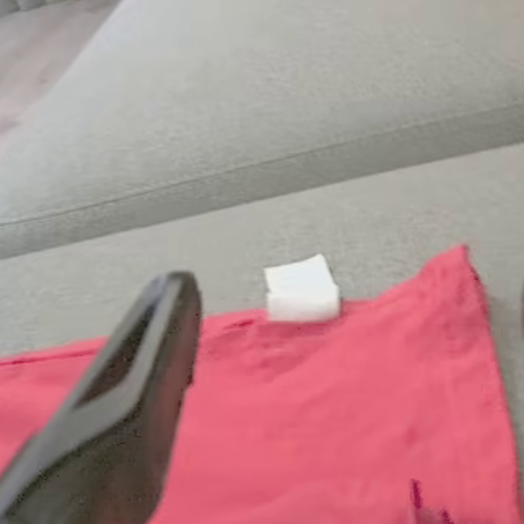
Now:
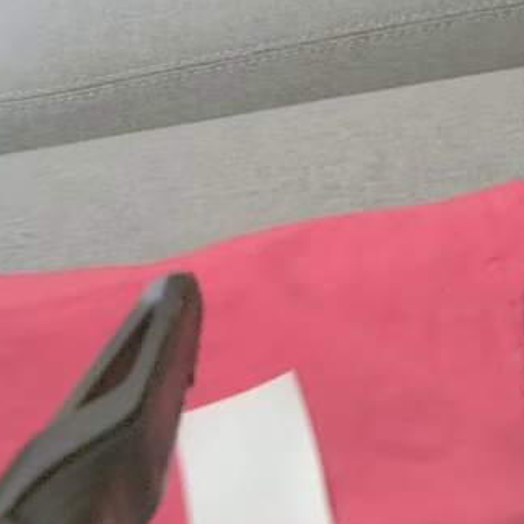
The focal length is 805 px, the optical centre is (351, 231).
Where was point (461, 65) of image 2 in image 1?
[389, 173]
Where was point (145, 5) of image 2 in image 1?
[139, 141]
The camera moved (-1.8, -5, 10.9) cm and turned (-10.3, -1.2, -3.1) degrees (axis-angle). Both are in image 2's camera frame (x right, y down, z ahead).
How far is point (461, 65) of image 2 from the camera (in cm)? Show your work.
In image 1: (389, 173)
Lens distortion: small
With the camera's turn undone = (389, 173) rotated by (10.3, 1.2, 3.1) degrees = (415, 27)
Parallax in x = 415 - 461 = -46 px
Pixels from centre = 415 - 351 = 64 px
Depth = (focal length · move right - pixels from centre · move ahead) / parallax = (805 · (-1.8) - 64 · 10.9) / (-46) = (-1449 - 697.6) / (-46) = -2146.6 / (-46) = 46.7 cm
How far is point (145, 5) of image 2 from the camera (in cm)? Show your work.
In image 1: (139, 141)
Lens distortion: small
With the camera's turn undone = (139, 141) rotated by (10.3, 1.2, 3.1) degrees = (158, -21)
Parallax in y = -21 - 5 = -26 px
Pixels from centre = -21 - 231 = -252 px
Depth = (focal length · move down - pixels from centre · move ahead) / parallax = (805 · (-5) - (-252) · 10.9) / (-26) = (-4025 - (-2746.8)) / (-26) = -1278.2 / (-26) = 49.2 cm
